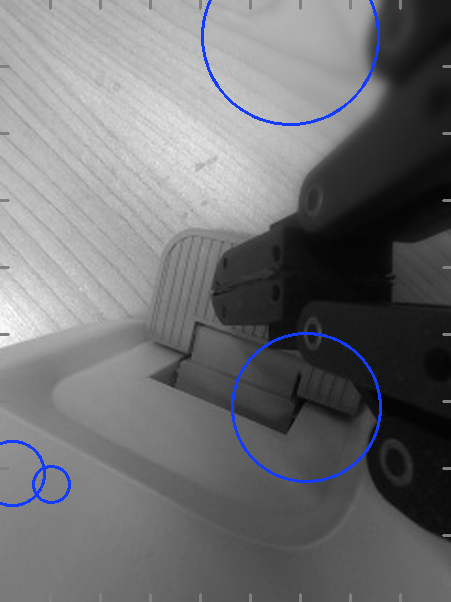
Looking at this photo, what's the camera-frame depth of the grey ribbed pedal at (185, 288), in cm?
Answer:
11.3 cm
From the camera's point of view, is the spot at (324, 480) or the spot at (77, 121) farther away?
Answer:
The spot at (77, 121)
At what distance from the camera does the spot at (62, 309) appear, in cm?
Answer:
16.2 cm
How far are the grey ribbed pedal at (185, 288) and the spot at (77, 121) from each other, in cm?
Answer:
7.8 cm
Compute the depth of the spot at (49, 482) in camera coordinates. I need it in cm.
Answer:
5.8 cm
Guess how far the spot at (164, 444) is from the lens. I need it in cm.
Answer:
7.7 cm
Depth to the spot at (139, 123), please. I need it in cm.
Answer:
13.6 cm
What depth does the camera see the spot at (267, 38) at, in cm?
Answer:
11.6 cm
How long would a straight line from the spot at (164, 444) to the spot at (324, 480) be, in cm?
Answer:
3.1 cm
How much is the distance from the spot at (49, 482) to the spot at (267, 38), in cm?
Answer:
12.0 cm
